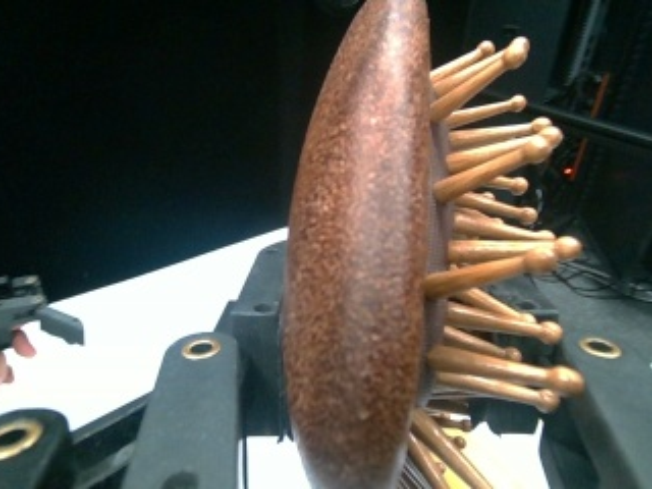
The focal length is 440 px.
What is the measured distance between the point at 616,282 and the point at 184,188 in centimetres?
152.7

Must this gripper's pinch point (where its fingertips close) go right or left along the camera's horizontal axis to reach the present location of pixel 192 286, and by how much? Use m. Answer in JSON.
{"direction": "left", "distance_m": 0.180}

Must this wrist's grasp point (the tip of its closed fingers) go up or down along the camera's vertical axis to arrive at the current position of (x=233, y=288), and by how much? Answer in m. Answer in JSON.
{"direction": "down", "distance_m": 0.049}

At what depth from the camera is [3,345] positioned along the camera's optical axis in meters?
0.345

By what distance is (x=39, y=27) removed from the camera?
2.661 feet

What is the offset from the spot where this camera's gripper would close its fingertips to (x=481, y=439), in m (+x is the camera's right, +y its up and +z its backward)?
(0.130, -0.170, -0.284)

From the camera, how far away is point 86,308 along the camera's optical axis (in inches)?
20.70

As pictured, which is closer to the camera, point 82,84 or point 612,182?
point 82,84

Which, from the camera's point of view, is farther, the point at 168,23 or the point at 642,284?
the point at 642,284

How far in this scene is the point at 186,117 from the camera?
1087 millimetres

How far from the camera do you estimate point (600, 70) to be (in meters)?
1.602

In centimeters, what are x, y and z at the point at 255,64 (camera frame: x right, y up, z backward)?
(-18.2, 47.0, -115.6)

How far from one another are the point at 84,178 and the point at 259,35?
0.549 meters

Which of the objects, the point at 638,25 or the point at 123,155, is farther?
the point at 638,25

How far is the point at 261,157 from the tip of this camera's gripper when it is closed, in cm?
123.8

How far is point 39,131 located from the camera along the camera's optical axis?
34.87 inches

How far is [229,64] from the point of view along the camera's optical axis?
110.2 cm

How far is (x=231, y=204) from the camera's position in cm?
130.3

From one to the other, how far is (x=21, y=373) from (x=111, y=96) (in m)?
0.689

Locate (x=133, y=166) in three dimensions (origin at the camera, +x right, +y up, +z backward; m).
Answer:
(-0.451, 0.184, -1.049)

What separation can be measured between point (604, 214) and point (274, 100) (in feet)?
4.368

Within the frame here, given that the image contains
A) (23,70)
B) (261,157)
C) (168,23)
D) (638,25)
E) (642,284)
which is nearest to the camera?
(23,70)

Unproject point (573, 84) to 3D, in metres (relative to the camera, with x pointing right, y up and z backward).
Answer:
(0.914, 0.590, -1.600)

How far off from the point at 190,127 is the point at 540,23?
1014 mm

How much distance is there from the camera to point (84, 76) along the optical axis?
89.6 centimetres

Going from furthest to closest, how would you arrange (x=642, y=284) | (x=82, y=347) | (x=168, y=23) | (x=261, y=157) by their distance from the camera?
1. (x=642, y=284)
2. (x=261, y=157)
3. (x=168, y=23)
4. (x=82, y=347)

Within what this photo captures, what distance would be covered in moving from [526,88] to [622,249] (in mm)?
711
